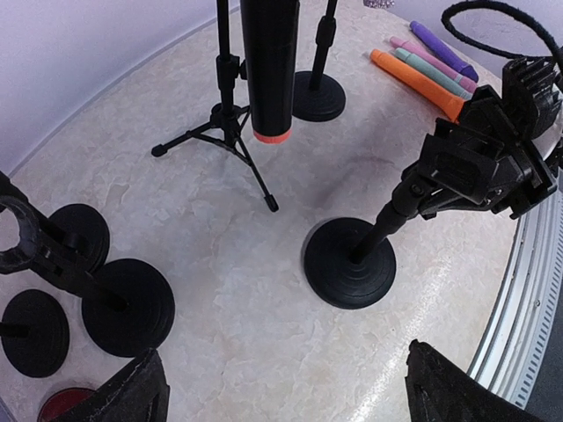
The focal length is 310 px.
Q: Please compare the spot at [325, 121] and the spot at [59, 271] and say which is nearer to the camera.
A: The spot at [59, 271] sits closer.
Q: So how far away from us is the spot at [53, 120] in this picture?
A: Somewhere near 42.8 centimetres.
Q: Out of the spot at [273, 111] and the spot at [481, 301], which one is the farther away?
A: That's the spot at [481, 301].
Q: If I'm looking through this camera, how far away is the spot at [283, 278]?
A: Looks like 35.2 centimetres.
